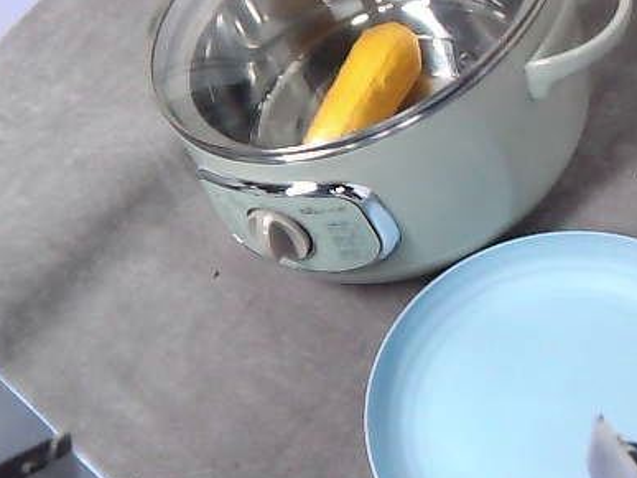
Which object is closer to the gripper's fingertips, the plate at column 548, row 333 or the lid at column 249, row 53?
the plate
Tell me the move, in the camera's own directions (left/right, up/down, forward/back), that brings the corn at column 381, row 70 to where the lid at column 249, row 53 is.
3.4 inches left; 1.0 inches up; 1.6 inches forward
